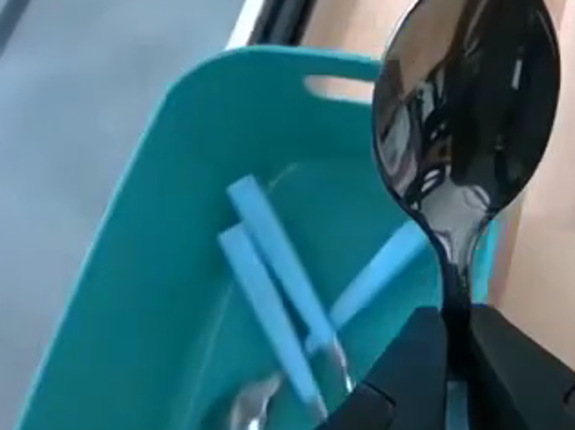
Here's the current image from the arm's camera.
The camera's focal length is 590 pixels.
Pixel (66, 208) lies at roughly 146.2 centimeters from the camera.
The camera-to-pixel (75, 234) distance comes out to 142.8 centimeters.
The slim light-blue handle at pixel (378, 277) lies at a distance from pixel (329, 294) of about 2.6 centimeters.
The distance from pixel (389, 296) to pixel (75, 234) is 126.6 centimeters.
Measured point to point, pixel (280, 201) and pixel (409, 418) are 24.2 centimeters apart.
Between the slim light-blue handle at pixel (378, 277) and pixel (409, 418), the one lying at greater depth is the slim light-blue handle at pixel (378, 277).
